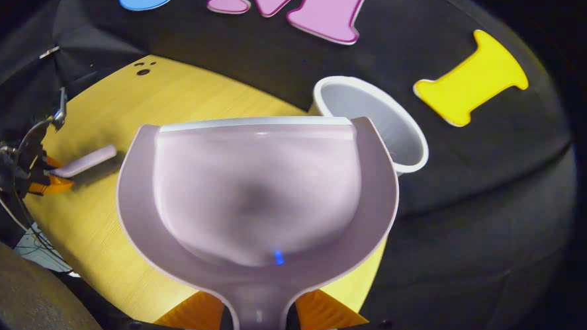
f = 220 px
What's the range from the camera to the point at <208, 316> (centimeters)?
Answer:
Its depth is about 7 cm.
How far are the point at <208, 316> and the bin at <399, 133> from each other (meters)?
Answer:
~0.47 m
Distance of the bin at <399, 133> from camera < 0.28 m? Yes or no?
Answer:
No
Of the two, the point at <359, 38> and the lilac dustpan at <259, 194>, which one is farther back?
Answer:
The point at <359, 38>, I'd say.
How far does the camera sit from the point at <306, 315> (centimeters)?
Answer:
Estimated at 8 cm.
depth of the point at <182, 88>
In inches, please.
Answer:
Depth: 21 in.
